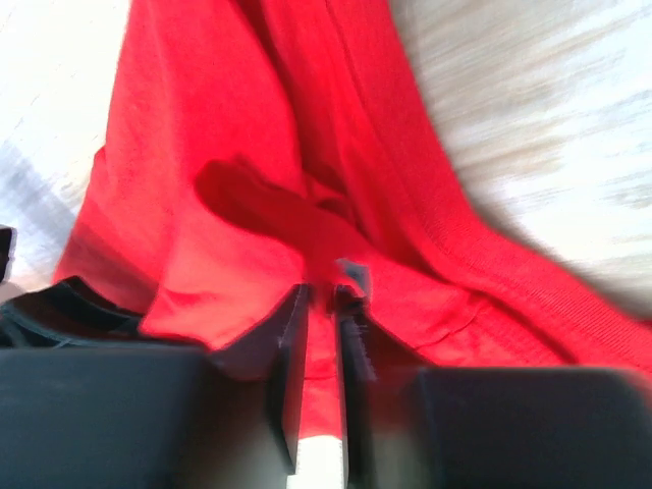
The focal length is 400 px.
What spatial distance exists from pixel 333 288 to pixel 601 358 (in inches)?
4.01

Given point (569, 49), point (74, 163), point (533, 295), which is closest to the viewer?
point (569, 49)

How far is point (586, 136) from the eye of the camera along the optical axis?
0.112 meters

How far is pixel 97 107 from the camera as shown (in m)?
0.198

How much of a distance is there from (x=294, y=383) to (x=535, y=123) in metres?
0.099

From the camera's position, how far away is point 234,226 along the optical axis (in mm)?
156

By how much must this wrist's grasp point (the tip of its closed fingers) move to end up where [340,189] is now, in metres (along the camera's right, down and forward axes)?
(0.008, -0.039, 0.005)

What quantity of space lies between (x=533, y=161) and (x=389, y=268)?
0.063 metres

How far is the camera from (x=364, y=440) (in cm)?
6.1

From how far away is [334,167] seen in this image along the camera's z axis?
0.495 ft

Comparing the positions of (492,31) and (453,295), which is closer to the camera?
(492,31)

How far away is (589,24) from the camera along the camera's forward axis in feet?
0.320

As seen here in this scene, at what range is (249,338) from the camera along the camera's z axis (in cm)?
9.1

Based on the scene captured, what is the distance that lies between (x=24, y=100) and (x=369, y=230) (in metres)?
0.211

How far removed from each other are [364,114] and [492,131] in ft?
0.135

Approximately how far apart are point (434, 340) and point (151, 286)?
20.1cm

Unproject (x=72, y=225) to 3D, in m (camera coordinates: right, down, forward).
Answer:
(-0.182, -0.013, 0.282)

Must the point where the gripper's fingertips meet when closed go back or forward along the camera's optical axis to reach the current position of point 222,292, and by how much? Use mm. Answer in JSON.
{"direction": "forward", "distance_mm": 43}

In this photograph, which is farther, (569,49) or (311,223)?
(311,223)

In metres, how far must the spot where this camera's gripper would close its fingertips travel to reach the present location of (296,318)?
0.042

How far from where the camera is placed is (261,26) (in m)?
0.127

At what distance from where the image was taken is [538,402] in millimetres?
32

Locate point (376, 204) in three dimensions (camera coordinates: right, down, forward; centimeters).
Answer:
(1.8, -1.5, 15.0)

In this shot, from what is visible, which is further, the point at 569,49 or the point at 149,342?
the point at 149,342

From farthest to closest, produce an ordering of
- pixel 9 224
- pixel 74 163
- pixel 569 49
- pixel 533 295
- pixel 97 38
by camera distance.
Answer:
pixel 9 224 > pixel 74 163 > pixel 97 38 > pixel 533 295 > pixel 569 49

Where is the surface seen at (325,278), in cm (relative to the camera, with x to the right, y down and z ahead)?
(-0.1, 1.3, 15.2)

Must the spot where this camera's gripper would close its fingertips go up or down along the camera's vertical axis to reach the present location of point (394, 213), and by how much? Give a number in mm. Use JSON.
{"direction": "up", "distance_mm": 29}
